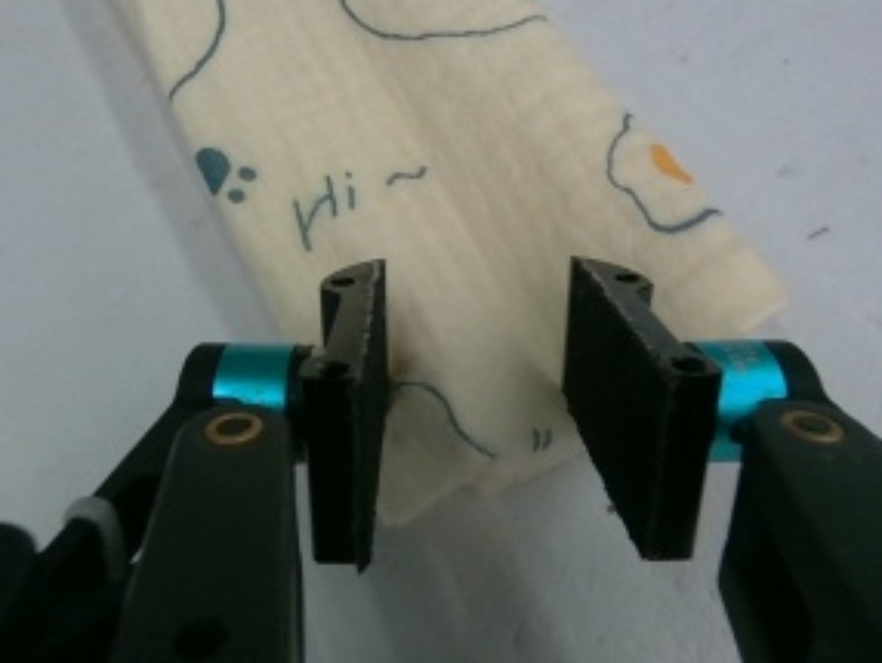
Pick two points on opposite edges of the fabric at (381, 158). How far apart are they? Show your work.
Actual size ≈ 8.3 cm
Edges: (236, 239), (573, 53)
Size in pixels = √((573 - 236)² + (239 - 53)²) = 385 px
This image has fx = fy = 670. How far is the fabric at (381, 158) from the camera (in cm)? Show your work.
Depth = focal length × actual size / size in pixels = 670 × 8.3 / 385 = 14.4 cm
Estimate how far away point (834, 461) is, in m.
0.062
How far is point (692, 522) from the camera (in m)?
0.071
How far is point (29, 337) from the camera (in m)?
0.132
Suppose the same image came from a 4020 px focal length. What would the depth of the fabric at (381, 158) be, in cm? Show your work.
Depth = focal length × actual size / size in pixels = 4020 × 8.3 / 385 = 86.7 cm
